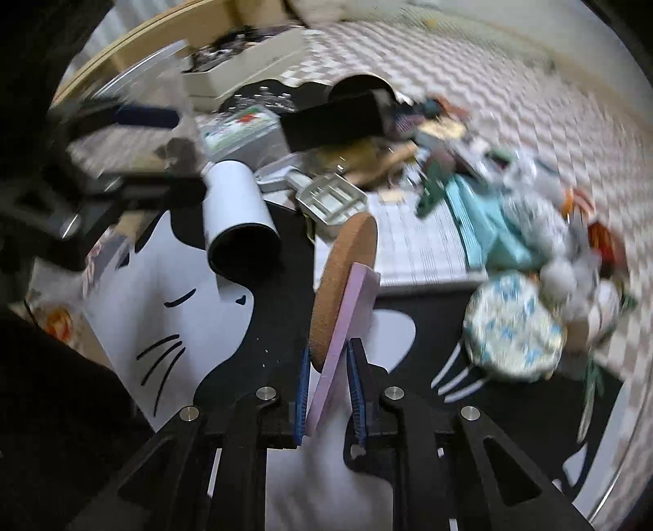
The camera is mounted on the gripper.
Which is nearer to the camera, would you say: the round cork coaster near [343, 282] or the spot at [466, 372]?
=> the round cork coaster near [343, 282]
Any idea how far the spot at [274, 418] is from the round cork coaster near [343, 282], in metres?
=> 0.068 metres
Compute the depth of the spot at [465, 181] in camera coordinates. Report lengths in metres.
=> 0.205 metres
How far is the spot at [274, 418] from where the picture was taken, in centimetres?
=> 6.9 centimetres
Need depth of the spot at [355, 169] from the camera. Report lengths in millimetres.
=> 238 millimetres
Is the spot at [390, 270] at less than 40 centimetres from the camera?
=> yes
